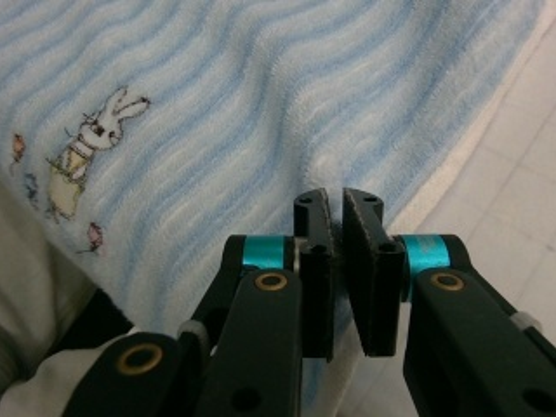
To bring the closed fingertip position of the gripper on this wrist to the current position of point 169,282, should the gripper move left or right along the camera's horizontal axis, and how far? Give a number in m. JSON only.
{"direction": "left", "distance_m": 0.043}

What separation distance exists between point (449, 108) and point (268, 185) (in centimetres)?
6.2

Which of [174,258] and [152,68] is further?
[152,68]

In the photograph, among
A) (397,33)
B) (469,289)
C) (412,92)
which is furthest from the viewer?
(397,33)

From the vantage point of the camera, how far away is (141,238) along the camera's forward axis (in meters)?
0.107

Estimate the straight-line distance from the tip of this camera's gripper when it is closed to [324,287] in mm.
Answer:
36

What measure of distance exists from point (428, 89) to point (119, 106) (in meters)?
0.109

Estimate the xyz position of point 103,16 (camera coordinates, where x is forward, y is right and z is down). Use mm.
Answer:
(173, -79, -87)

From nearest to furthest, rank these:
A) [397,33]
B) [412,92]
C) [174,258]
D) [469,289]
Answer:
1. [469,289]
2. [174,258]
3. [412,92]
4. [397,33]

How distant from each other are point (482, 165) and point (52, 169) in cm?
14.4

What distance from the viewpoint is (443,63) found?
129 mm

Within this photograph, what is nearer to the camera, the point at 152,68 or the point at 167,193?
the point at 167,193

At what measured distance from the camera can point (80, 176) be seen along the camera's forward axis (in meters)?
0.123

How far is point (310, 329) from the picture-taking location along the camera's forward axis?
76mm

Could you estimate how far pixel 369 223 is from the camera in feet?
0.266

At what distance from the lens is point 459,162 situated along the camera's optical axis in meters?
0.117

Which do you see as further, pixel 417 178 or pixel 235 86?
pixel 235 86

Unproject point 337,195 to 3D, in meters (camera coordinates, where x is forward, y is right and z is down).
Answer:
(0.102, 0.016, -0.004)

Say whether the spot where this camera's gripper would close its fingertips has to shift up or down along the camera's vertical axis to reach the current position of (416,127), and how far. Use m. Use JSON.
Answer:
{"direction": "up", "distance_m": 0.034}

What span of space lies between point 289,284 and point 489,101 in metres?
0.107

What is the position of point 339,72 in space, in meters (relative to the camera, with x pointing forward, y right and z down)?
(0.136, 0.023, -0.050)

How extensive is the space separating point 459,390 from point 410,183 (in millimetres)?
63

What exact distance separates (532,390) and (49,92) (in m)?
0.174

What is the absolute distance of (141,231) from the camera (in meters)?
0.108

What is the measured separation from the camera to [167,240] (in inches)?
4.13

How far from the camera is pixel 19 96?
15.2 centimetres

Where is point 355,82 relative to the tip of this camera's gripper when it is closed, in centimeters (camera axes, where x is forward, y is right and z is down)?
(2.1, 1.4, -5.3)
